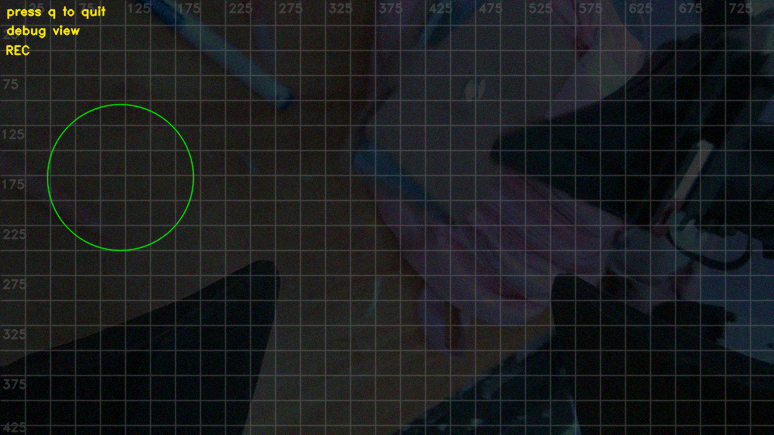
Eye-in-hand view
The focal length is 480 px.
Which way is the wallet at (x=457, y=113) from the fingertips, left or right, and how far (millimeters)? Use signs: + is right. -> 19
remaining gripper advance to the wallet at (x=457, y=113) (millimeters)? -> 102
